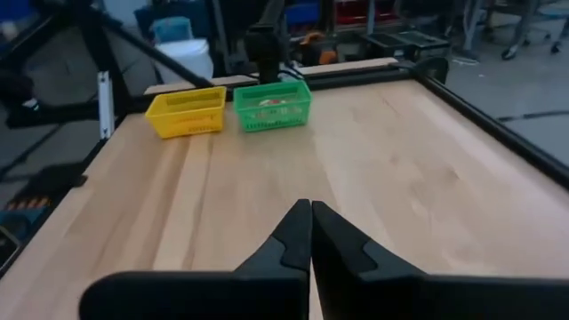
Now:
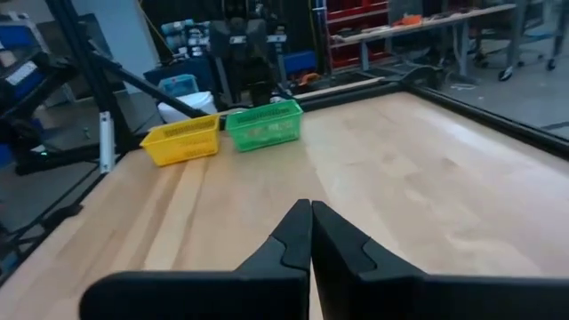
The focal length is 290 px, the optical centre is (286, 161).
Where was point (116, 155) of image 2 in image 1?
[115, 117]
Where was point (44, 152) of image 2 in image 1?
[36, 106]
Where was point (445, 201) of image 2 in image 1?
[445, 216]
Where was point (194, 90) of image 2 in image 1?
[188, 36]
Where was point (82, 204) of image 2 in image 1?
[85, 174]
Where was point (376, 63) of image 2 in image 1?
[381, 24]
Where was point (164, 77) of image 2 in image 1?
[155, 18]
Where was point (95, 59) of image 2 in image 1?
[94, 15]
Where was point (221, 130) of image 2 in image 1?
[227, 102]
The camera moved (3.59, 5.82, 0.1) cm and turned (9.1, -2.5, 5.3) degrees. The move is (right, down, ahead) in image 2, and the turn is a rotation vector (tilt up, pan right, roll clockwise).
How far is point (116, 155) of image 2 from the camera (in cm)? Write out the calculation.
Match in image 1: (115, 117)
Lens distortion: small
Without the rotation = (115, 117) rotated by (-9.1, 2.5, -5.3) degrees = (132, 179)
Disparity in y = 179 − 155 = 24 px
Pixels from centre = 179 − 161 = 18 px
Depth = (focal length × move down − pixels from centre × move ahead) ÷ disparity = (290 × 5.82 − 18 × 0.1) ÷ 24 = (1687.8 − 1.8) ÷ 24 = 1686 ÷ 24 = 70.2 cm
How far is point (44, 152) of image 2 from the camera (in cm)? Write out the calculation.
Match in image 1: (36, 106)
Lens distortion: small
Without the rotation = (36, 106) rotated by (-9.1, 2.5, -5.3) degrees = (58, 175)
Disparity in y = 175 − 152 = 23 px
Pixels from centre = 175 − 161 = 14 px
Depth = (focal length × move down − pixels from centre × move ahead) ÷ disparity = (290 × 5.82 − 14 × 0.1) ÷ 23 = (1687.8 − 1.4) ÷ 23 = 1686.4 ÷ 23 = 73.3 cm
